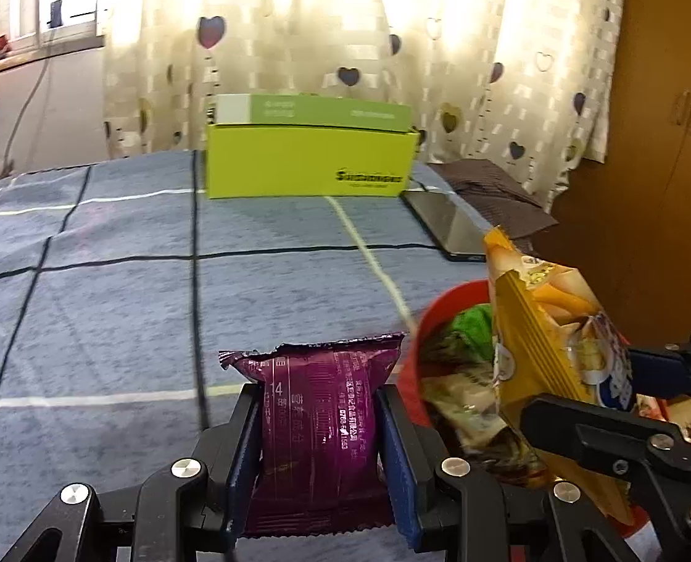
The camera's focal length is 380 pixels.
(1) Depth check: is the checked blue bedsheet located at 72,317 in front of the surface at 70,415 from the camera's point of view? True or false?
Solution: false
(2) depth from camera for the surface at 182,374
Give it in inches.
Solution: Depth: 9.1 inches.
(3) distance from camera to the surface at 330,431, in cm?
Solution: About 10.0 centimetres from the camera.
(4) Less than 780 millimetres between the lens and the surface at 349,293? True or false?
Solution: true
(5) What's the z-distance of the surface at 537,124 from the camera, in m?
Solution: Roughly 0.838 metres.
